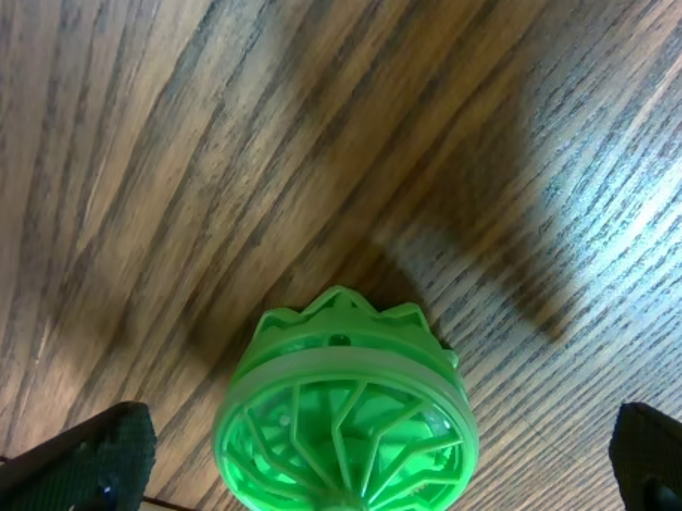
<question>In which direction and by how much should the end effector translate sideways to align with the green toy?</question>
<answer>Left: 0.5 cm.</answer>
